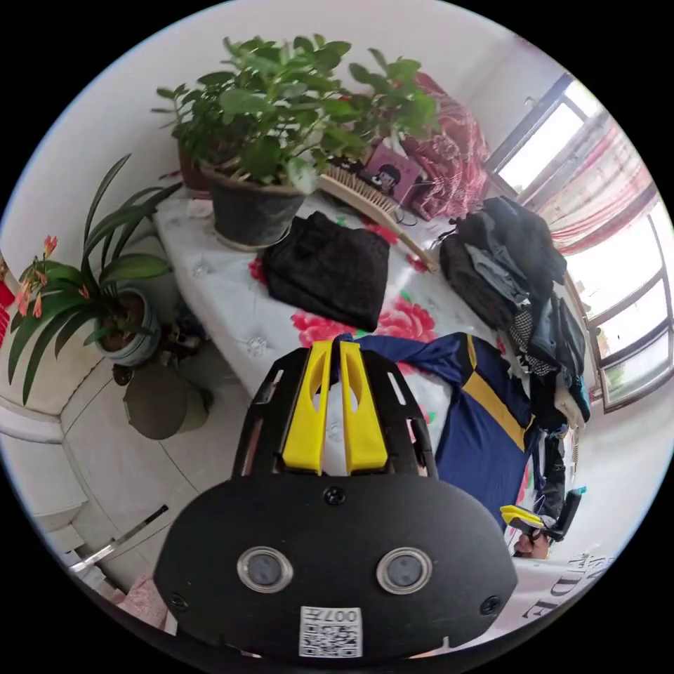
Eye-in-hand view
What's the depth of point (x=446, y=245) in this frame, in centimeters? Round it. 59 centimeters
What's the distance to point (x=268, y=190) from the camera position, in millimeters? 225 millimeters
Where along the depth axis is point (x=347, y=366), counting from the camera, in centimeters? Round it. 11 centimeters
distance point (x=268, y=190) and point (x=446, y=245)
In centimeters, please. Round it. 61 centimeters
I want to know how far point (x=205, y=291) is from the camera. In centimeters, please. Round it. 29 centimeters
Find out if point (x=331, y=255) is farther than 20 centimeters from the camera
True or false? True
